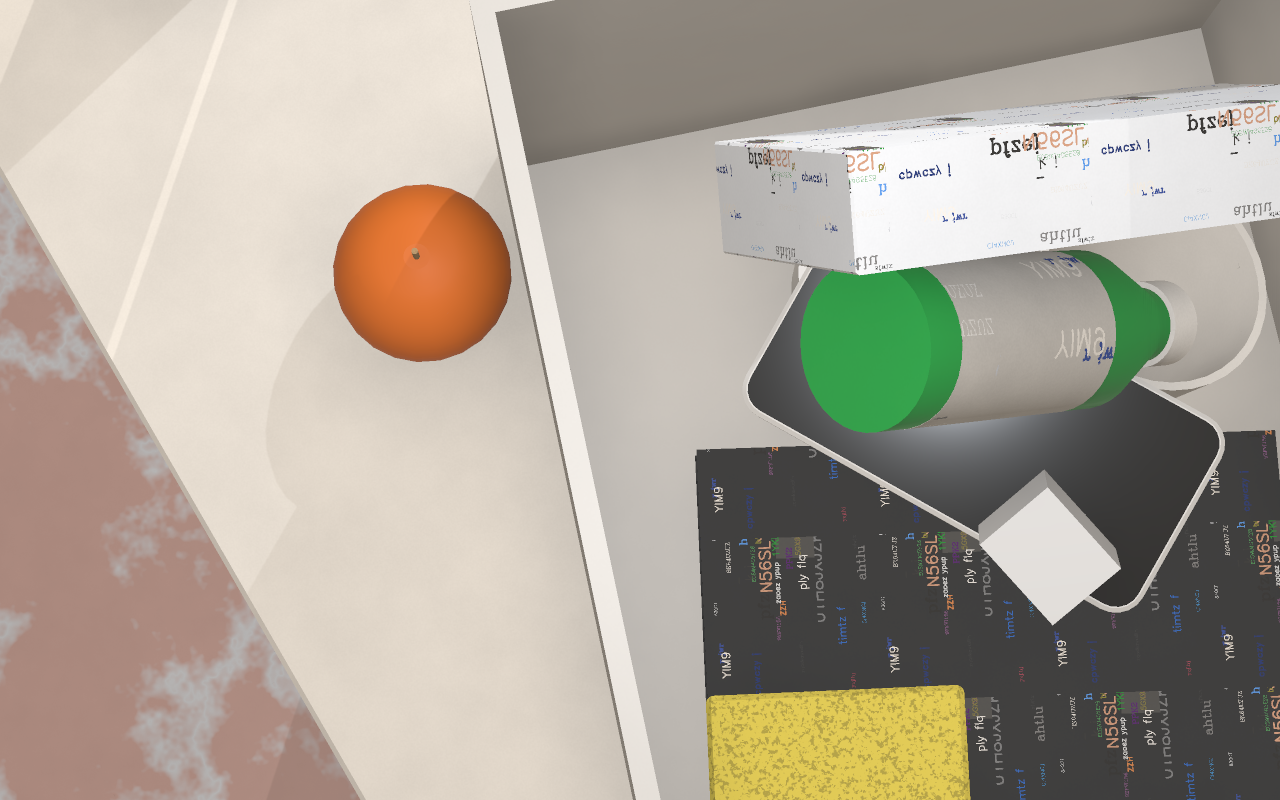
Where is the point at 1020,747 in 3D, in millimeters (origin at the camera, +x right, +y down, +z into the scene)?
(145, 132, 1052)

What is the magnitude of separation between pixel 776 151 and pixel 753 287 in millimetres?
255

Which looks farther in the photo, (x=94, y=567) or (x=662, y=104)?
(x=94, y=567)

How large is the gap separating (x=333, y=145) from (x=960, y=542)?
301 millimetres

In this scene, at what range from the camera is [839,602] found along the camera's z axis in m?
1.064

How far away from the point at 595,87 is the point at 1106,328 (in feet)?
0.748

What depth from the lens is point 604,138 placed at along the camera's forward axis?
3.631 feet

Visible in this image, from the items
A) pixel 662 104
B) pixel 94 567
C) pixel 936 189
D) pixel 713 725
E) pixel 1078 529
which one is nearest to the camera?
pixel 936 189

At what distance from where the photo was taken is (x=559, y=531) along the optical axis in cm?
110.5

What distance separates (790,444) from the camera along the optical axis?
110.7cm

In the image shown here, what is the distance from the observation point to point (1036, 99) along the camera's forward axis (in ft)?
3.706

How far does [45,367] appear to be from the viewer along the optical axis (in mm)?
2040

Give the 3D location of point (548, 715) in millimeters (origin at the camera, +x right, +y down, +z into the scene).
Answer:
(-36, 125, 1094)

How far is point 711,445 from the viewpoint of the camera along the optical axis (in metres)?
1.107

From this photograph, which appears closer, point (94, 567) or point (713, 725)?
point (713, 725)

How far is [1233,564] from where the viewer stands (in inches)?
42.14

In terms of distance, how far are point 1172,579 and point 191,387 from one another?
39.6 cm
